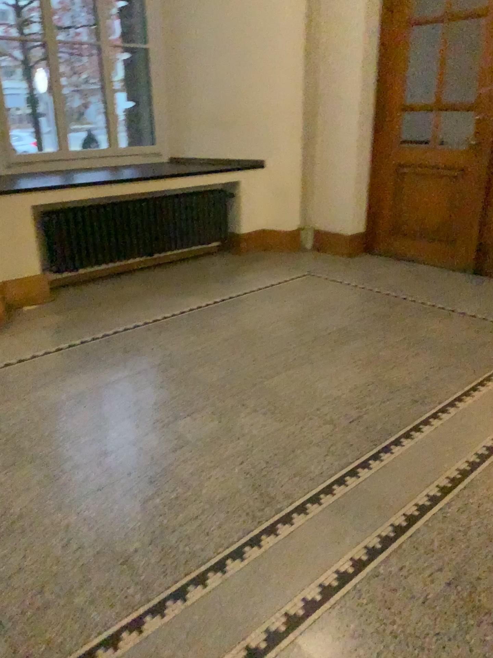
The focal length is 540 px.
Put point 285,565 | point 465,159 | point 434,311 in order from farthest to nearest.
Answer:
point 465,159 > point 434,311 > point 285,565

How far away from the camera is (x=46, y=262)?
4.42m

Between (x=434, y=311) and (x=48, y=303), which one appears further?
(x=48, y=303)

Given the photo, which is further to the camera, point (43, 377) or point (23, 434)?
point (43, 377)

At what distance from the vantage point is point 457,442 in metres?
2.48

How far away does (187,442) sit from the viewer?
8.29 feet

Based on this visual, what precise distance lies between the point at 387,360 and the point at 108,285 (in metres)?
2.58

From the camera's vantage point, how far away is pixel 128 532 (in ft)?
6.49

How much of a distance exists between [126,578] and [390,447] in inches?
50.1

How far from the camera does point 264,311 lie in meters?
4.14

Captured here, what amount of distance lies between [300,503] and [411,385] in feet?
3.91

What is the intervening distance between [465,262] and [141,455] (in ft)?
12.0

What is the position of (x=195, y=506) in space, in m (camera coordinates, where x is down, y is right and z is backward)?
(0.72, -0.20, -2.11)

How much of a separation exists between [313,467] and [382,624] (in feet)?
2.53

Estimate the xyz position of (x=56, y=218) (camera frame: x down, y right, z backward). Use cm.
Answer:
(-84, -153, -440)

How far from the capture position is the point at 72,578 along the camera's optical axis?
1.79 metres

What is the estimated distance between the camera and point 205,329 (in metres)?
3.82

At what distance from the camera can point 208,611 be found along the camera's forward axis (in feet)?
5.44

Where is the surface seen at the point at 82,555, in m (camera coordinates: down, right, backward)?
(0.81, -0.57, -1.88)

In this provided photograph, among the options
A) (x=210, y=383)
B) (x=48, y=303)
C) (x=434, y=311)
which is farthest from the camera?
(x=48, y=303)

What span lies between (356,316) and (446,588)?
2.47 meters

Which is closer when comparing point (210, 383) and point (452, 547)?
point (452, 547)

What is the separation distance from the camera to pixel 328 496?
2.15 m
